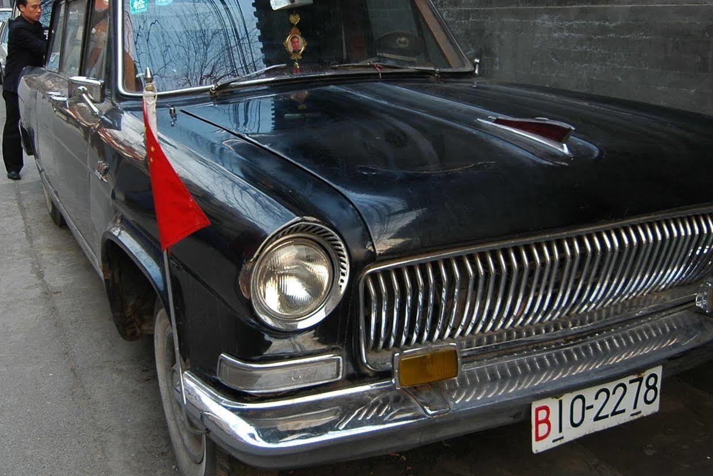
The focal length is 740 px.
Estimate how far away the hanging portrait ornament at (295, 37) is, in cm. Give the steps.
Opposite edges: (292, 11), (297, 69)
Physical size ≈ 26.9 cm
Size in the image = sqrt((297 - 292)^2 + (69 - 11)^2) = 58 px
Depth = focal length * physical size / size in the image = 740 * 26.9 / 58 = 343.2 cm
